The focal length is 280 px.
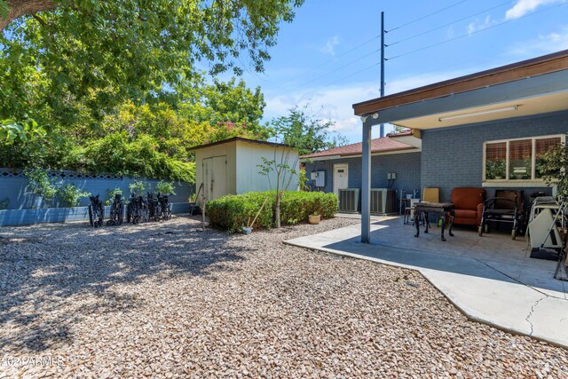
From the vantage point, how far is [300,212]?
28.0ft

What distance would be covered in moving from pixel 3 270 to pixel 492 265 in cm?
694

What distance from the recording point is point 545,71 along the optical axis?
11.6 ft

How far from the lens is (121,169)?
10.5 metres

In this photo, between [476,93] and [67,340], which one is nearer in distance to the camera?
[67,340]

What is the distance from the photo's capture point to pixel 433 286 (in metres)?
3.28

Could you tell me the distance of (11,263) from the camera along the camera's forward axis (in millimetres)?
4188

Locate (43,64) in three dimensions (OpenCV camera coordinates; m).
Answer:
(-4.51, -2.35, 5.18)

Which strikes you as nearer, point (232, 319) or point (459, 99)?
point (232, 319)

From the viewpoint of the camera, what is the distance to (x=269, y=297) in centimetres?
302

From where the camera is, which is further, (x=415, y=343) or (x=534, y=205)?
(x=534, y=205)

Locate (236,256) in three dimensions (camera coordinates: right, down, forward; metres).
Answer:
(-0.83, 1.17, 4.83)

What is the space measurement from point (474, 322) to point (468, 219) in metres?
5.09

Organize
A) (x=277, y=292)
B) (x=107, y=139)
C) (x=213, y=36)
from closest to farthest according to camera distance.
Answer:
(x=277, y=292) → (x=213, y=36) → (x=107, y=139)

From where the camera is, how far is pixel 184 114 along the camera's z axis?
16547 millimetres

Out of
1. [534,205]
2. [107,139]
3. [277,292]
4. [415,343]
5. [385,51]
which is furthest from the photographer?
[385,51]

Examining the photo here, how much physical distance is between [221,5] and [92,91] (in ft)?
13.7

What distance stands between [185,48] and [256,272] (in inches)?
176

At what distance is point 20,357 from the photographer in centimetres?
196

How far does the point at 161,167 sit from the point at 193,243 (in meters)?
6.69

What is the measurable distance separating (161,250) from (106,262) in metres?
0.96

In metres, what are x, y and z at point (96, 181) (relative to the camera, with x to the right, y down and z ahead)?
(-6.76, -0.29, 9.93)

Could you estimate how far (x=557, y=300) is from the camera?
9.17ft
